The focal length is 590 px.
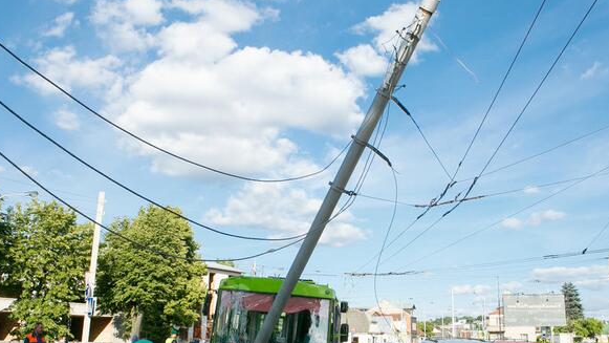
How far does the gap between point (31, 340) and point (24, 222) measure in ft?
73.8

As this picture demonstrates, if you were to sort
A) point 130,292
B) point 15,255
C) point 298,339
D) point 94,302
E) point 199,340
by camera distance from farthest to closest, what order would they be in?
point 199,340
point 130,292
point 15,255
point 94,302
point 298,339

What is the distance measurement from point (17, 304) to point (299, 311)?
26.7 meters

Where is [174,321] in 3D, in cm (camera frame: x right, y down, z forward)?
(-1018, 1178, 4592)

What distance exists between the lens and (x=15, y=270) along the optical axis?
107ft

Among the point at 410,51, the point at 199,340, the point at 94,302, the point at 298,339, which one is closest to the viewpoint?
the point at 410,51

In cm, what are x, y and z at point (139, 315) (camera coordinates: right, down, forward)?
(-1215, 1063, 4336)

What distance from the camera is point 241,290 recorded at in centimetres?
1185

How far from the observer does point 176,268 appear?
150 feet

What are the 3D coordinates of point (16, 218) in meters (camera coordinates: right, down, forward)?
(-16.25, 2.68, 33.49)

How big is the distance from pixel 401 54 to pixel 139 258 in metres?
38.4

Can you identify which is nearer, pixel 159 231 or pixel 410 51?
pixel 410 51

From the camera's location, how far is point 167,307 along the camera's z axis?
44062mm

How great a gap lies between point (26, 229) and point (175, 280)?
1376cm

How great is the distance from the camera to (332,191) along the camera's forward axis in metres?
10.0

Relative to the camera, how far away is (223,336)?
11532 mm

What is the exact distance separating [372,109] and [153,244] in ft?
128

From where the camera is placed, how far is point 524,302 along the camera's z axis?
5911 centimetres

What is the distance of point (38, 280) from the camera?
3315 centimetres

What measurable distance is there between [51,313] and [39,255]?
330cm

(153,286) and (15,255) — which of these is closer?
(15,255)

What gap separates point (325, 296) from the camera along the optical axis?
11.9 m

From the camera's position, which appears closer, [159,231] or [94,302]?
[94,302]
